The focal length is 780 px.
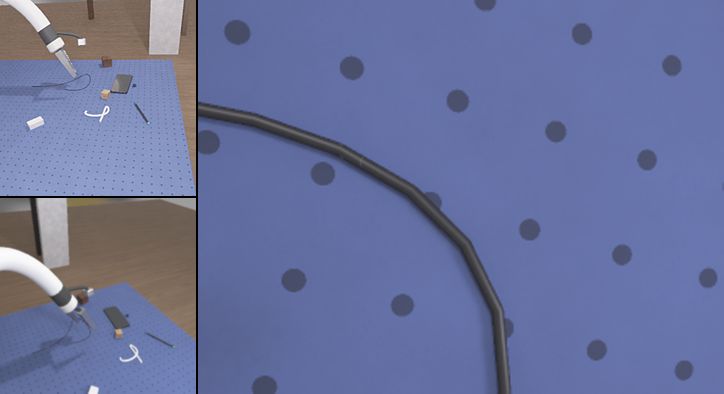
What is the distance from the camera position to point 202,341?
0.584 ft

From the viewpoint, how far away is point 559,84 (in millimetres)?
189

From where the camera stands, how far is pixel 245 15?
0.587 ft

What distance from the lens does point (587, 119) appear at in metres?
0.19

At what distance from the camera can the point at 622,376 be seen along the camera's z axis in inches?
7.56

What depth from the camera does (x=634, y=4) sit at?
0.19m

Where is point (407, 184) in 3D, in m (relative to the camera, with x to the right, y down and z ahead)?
(-0.012, -0.003, 0.181)

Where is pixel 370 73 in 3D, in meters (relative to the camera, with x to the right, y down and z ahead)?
(-0.020, -0.028, 0.183)

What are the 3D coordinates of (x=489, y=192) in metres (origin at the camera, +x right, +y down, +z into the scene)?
(0.007, -0.001, 0.187)

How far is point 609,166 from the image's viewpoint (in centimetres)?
19.1

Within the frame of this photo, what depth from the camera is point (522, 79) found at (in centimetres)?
18.8

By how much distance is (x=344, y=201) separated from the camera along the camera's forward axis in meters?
0.18
